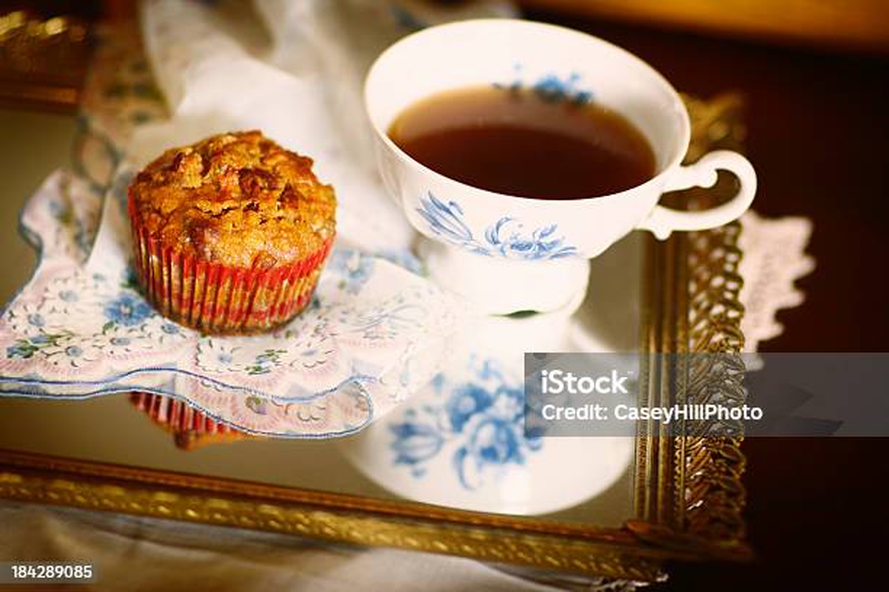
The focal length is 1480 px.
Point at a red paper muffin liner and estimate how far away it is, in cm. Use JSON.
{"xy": [222, 286], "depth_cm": 46.1}
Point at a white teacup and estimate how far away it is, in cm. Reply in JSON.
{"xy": [536, 228], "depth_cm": 46.1}
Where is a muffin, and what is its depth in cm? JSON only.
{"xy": [231, 232], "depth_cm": 45.4}
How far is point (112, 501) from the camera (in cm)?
44.1
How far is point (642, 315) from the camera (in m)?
0.516
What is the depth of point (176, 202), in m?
0.458
